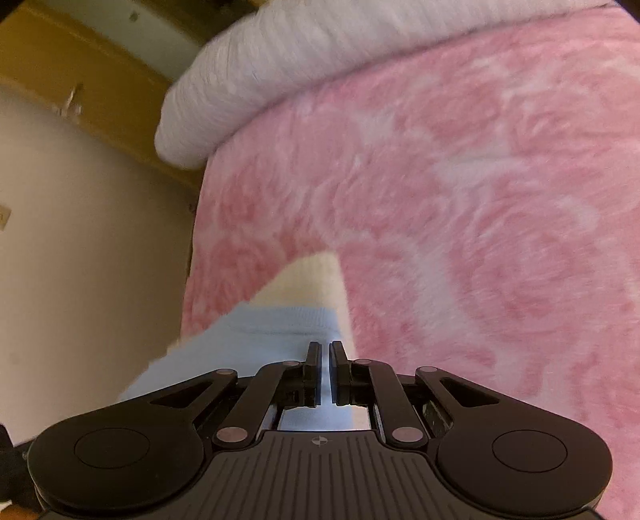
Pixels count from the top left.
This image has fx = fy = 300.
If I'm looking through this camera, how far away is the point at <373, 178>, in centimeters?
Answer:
29.4 cm.
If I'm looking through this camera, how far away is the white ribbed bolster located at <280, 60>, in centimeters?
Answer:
34.1 cm.
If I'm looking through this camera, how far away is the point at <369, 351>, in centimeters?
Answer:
24.0 cm.
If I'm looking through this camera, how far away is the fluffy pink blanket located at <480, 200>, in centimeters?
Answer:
22.7 cm.
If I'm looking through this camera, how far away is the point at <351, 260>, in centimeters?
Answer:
27.7 cm.
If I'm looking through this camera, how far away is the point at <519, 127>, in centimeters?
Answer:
21.9 cm.
